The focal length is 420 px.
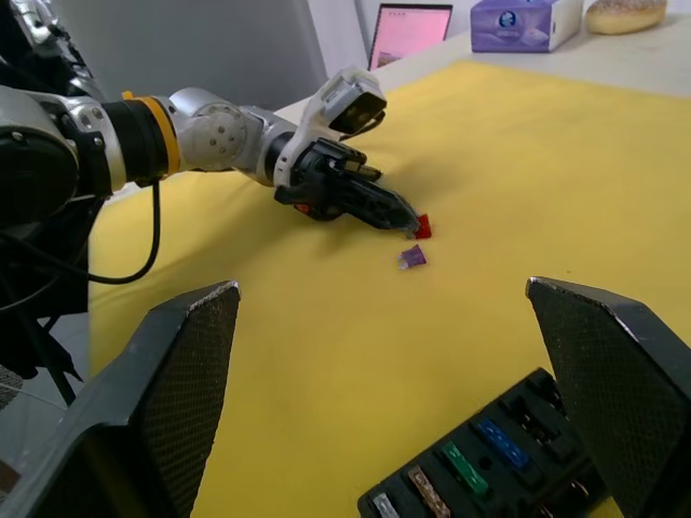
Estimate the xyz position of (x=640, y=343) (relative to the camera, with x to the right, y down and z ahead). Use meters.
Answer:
(0.046, 0.014, 0.066)

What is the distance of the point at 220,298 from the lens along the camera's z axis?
3.62 inches

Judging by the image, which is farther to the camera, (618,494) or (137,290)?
(137,290)

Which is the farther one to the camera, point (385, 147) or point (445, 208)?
point (385, 147)

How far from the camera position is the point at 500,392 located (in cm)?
19.7

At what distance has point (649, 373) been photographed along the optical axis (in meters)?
0.063

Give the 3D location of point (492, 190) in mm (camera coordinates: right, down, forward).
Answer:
(110, -47, 320)

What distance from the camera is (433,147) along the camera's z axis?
0.396 meters

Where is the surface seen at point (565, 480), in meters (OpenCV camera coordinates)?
(0.072, 0.075, 0.139)

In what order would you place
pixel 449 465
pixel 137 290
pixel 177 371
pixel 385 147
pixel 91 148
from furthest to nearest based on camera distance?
pixel 385 147, pixel 137 290, pixel 91 148, pixel 449 465, pixel 177 371

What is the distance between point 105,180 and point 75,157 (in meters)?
0.025

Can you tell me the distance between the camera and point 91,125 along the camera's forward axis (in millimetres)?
276

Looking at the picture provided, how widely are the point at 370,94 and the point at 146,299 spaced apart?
0.228 m

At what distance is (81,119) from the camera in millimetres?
274

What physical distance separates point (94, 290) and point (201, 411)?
334mm

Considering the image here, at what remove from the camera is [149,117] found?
0.300 metres

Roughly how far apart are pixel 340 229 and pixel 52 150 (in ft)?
0.631

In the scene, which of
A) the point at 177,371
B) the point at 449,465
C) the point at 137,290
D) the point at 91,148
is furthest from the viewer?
the point at 137,290

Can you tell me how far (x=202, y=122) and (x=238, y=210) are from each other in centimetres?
9.8

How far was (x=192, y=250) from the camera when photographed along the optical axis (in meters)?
0.363

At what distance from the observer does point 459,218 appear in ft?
1.001

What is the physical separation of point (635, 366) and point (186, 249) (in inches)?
13.90
